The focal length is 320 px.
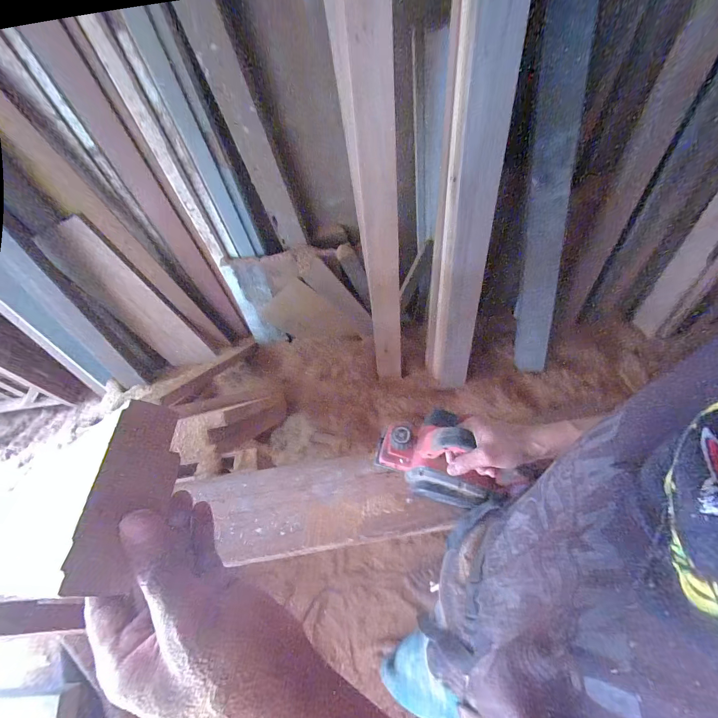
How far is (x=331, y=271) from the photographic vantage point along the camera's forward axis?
1.27 metres

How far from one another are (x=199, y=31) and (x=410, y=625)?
5.816 feet

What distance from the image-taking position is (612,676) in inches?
6.37

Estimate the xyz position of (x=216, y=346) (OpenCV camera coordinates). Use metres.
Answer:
(-0.636, -0.057, 1.441)

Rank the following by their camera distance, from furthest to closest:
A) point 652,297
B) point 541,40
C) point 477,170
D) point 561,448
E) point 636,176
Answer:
point 652,297
point 636,176
point 477,170
point 541,40
point 561,448

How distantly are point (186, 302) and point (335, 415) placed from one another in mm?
739

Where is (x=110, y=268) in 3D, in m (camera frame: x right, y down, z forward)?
(-0.827, -0.301, 1.071)

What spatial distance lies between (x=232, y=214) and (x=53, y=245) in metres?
0.55

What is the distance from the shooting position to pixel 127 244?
1040 mm

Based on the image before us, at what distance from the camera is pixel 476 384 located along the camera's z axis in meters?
1.38

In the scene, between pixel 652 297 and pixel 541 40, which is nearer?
pixel 541 40

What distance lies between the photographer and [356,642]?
105.0cm

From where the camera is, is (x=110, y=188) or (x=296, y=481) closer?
(x=296, y=481)

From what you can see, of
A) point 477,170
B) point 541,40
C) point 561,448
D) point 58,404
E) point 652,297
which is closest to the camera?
point 561,448

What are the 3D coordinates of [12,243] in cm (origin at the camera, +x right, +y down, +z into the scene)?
(-95.1, -31.6, 88.5)

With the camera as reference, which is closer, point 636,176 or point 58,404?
point 636,176

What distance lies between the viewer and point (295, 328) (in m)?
1.46

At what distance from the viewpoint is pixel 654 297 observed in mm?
1222

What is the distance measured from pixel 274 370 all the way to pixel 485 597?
1.24 m

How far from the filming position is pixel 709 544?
0.12 metres

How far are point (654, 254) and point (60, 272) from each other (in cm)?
197.7

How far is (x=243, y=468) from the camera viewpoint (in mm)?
687

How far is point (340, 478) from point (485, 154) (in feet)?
2.61
